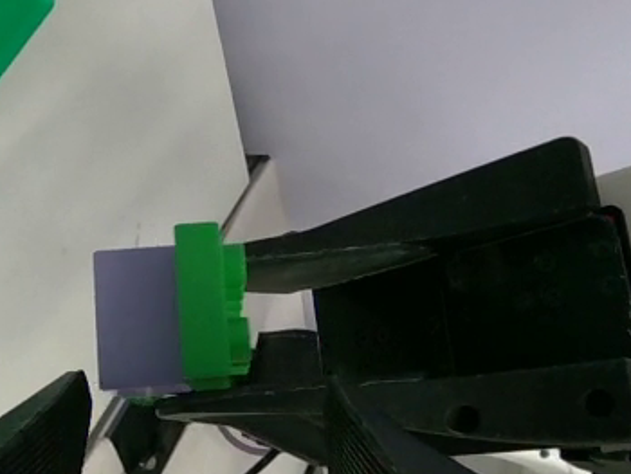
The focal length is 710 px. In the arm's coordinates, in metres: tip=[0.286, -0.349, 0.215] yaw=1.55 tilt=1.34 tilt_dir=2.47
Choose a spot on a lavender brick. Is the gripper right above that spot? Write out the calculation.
Lavender brick: pixel (134, 316)
Where the gripper would land: left of the image
Offset right in the image ≈ -0.005 m, after correcting for the viewing angle (in raw pixels, the point is right of the landing spot)
Offset up in the image ≈ 0.015 m
Image right, in the arm's axes = (cos(yaw), sin(yaw)) = (cos(1.55), sin(1.55)) = (0.021, 1.000)
Image up, in the arm's axes = (-sin(yaw), cos(yaw)) = (-1.000, 0.021)
Move = offset right · image right + offset up · image up = -0.005 · (0.021, 1.000) + 0.015 · (-1.000, 0.021) = (-0.015, -0.005) m
Target = tip + move = (0.286, -0.349) + (-0.015, -0.005) = (0.271, -0.354) m
Distance to move = √((-0.015)² + (-0.005)²) = 0.016 m
Lined up (within 0.02 m)? 0.016 < 0.02, so yes
